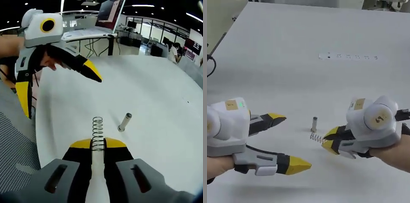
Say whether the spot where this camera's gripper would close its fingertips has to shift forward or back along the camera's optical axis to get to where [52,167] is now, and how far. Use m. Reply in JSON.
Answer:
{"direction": "back", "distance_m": 0.082}

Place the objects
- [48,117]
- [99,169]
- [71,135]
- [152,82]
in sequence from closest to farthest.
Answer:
[99,169], [71,135], [48,117], [152,82]

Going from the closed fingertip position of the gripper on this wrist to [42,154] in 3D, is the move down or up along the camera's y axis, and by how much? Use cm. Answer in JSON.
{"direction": "down", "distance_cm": 5.6}

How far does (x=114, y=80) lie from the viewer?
32.8 cm

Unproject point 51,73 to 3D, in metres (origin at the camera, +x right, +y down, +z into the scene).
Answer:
(-0.224, -0.130, 0.348)

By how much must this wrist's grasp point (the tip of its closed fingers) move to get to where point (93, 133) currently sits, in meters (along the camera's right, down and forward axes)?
(-0.011, 0.007, 0.056)

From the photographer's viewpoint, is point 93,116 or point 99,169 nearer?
point 99,169

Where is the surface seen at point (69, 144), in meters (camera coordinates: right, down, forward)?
(-0.066, 0.091, 0.164)

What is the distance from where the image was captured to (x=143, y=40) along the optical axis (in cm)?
395.1

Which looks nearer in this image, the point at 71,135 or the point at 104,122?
the point at 71,135

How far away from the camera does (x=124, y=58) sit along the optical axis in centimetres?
50.3

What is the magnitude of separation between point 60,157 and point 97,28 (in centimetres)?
70.7

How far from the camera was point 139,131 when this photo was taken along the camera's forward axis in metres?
0.20

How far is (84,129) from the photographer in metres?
0.19

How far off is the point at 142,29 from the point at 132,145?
6078 mm

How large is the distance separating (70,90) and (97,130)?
6.08 inches

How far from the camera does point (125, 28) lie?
3676 mm

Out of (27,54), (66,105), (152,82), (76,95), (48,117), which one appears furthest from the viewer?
(152,82)

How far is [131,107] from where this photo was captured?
9.65 inches

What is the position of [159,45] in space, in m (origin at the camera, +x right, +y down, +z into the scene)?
(2.876, -2.660, 3.016)

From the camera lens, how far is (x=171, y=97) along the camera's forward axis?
0.30m

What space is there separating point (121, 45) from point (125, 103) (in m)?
4.72

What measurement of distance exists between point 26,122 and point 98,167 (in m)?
0.20

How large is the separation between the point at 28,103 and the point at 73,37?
1.147ft

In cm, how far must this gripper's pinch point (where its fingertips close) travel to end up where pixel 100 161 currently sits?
6.1

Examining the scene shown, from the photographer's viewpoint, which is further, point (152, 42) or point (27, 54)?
point (152, 42)

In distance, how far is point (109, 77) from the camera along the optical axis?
1.114ft
